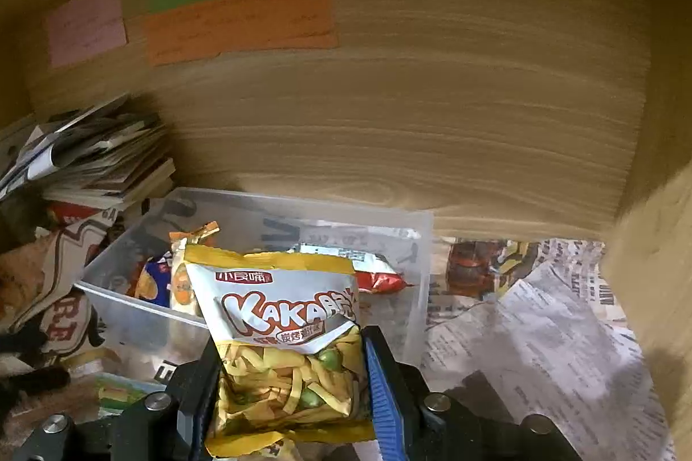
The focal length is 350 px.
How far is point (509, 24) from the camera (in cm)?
21.1
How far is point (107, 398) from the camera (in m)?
0.173
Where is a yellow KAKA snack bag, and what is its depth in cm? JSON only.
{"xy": [280, 315], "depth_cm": 10.3}
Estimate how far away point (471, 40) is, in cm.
23.3
